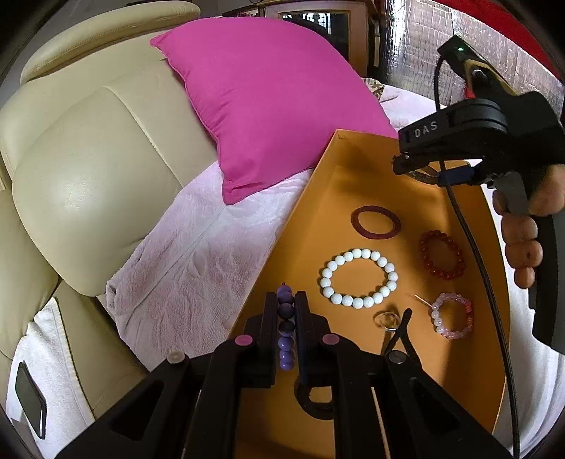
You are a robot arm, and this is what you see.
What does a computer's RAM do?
It holds data in use temporarily.
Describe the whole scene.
An orange-brown tray holding several beaded bracelets, a ring and some black items sits on a cream sofa covered with pale cloth. A bright pink pillow rests behind it, and a phone lies at the lower left. Black gripper parts reach in from the bottom, and a hand holds a dark device with a cable on the right.
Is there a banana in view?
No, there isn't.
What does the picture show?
A gripper is held over an orange-brown tray of bracelets and other small items on a beige seat with a bright pink pillow.
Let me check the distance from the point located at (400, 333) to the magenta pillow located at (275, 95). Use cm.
29.3
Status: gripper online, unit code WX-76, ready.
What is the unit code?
WX-76
